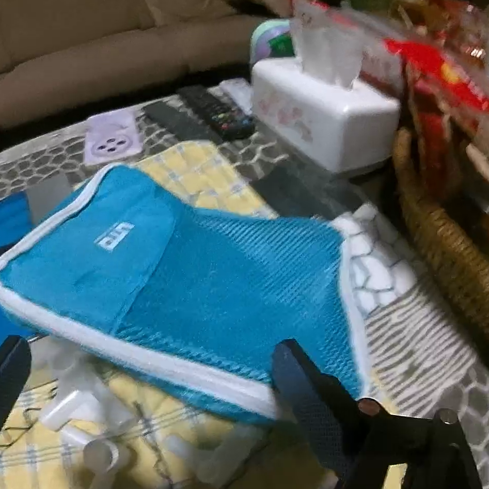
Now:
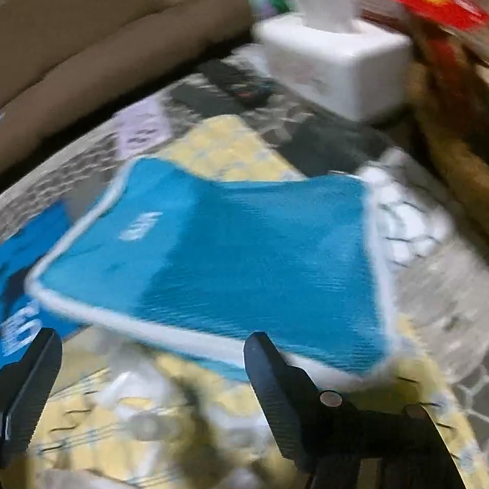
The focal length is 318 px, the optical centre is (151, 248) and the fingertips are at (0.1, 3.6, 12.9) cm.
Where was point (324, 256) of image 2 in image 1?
[299, 295]
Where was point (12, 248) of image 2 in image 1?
out of view
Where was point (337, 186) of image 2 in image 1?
[316, 231]
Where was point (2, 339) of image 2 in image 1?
out of view
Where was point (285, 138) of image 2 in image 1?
[258, 175]
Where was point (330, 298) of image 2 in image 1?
[308, 335]
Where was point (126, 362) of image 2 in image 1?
[79, 380]
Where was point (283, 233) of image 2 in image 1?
[259, 267]
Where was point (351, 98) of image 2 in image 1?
[335, 150]
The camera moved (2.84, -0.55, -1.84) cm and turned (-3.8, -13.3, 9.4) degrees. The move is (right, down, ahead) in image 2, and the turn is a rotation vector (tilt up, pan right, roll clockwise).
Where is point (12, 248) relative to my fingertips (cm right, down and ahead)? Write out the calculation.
In image 1: out of view, so can't triangulate
Depth ≈ 30.3 cm
Right of the camera ≈ -14.3 cm
Down from the camera ≈ 0.0 cm
From the fingertips = (right, down, depth) - fingertips = (-14.3, 0.0, 30.3) - (0.1, 3.6, 12.9) = (-14.4, -3.6, 17.4) cm
Between the fingers? no
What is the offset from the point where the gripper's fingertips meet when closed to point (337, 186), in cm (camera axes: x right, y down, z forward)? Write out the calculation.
In image 1: (316, 231)
Lens distortion: too large to triangulate
Depth ≈ 20.4 cm
Right of the camera ≈ 13.8 cm
Down from the camera ≈ -4.6 cm
From the fingertips = (right, down, depth) - fingertips = (13.8, -4.6, 20.4) - (0.1, 3.6, 12.9) = (13.7, -8.2, 7.5) cm
Between the fingers? no
